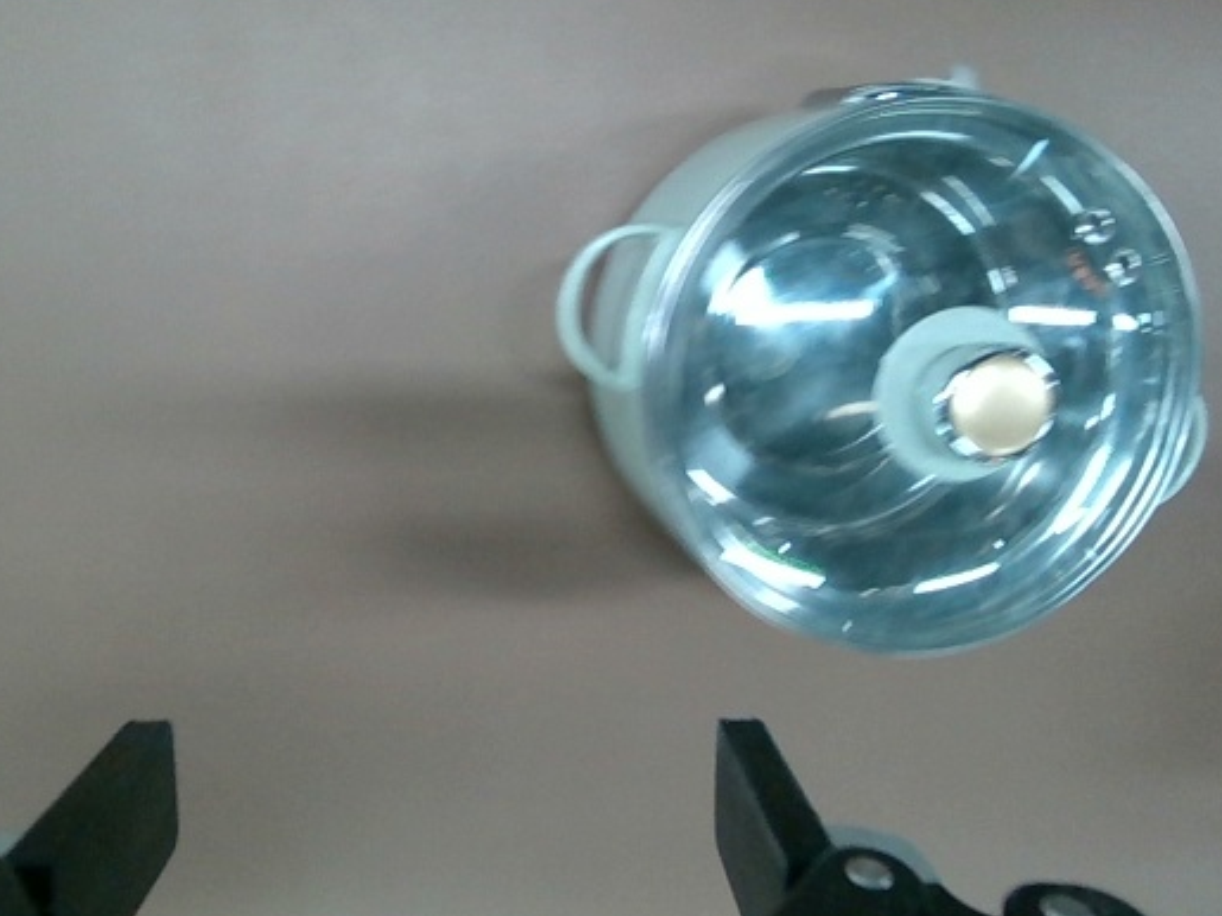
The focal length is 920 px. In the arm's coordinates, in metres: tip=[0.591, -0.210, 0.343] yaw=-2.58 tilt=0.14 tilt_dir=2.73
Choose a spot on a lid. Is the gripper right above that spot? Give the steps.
Lid: at (921, 376)
Going straight down, the gripper lands at: (436, 376)
Error right in the picture ≈ 0.184 m
Error up in the picture ≈ 0.026 m
Picture right, in the arm's axes = (cos(yaw), sin(yaw)) = (cos(-2.58), sin(-2.58)) = (-0.846, -0.533)
Picture up, in the arm's axes = (-sin(yaw), cos(yaw)) = (0.533, -0.846)
Move = error right × picture right + error up × picture up = 0.184 × (-0.846, -0.533) + 0.026 × (0.533, -0.846) = (-0.142, -0.120) m
Goal = tip + move = (0.591, -0.210) + (-0.142, -0.120) = (0.449, -0.330) m
Length of the move = √((-0.142)² + (-0.120)²) = 0.186 m
Lined up (within 0.02 m)? 0.186 ≥ 0.02, so no
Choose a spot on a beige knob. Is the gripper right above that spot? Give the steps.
Beige knob: at (1002, 399)
Going straight down, the gripper lands at: (436, 376)
Error right in the picture ≈ 0.204 m
Error up in the picture ≈ 0.020 m (measured parallel to the ground, though from here the point appears below the landing spot)
Picture right, in the arm's axes = (cos(yaw), sin(yaw)) = (cos(-2.58), sin(-2.58)) = (-0.846, -0.533)
Picture up, in the arm's axes = (-sin(yaw), cos(yaw)) = (0.533, -0.846)
Move = error right × picture right + error up × picture up = 0.204 × (-0.846, -0.533) + 0.020 × (0.533, -0.846) = (-0.162, -0.126) m
Goal = tip + move = (0.591, -0.210) + (-0.162, -0.126) = (0.429, -0.336) m
Length of the move = √((-0.162)² + (-0.126)²) = 0.205 m
Lined up (within 0.02 m)? 0.205 ≥ 0.02, so no
